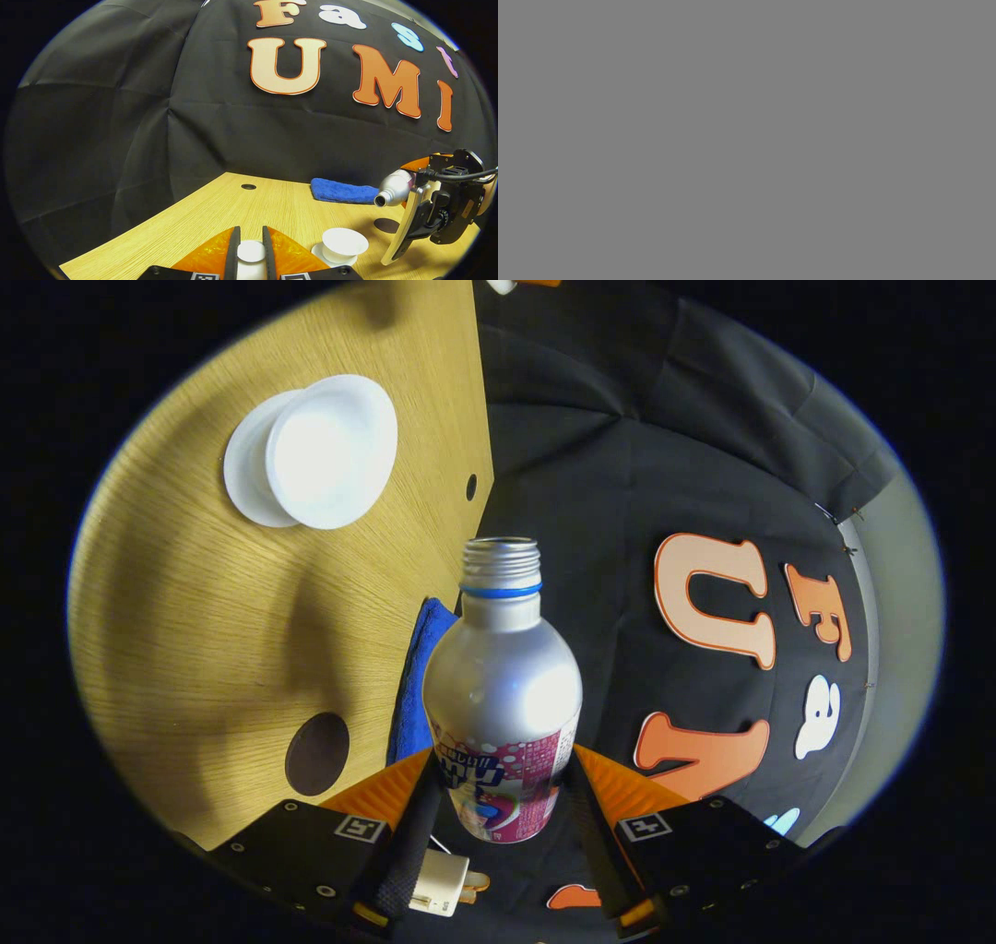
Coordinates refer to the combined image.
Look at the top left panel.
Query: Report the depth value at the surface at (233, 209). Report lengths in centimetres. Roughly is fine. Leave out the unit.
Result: 39
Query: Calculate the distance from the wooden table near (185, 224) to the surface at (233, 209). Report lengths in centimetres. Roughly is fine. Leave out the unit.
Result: 15
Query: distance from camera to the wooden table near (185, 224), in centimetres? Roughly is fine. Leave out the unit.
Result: 28
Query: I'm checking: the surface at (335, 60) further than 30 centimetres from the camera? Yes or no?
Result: Yes
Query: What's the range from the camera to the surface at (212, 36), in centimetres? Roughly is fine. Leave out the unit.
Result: 67
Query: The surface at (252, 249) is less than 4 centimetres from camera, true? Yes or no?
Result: No
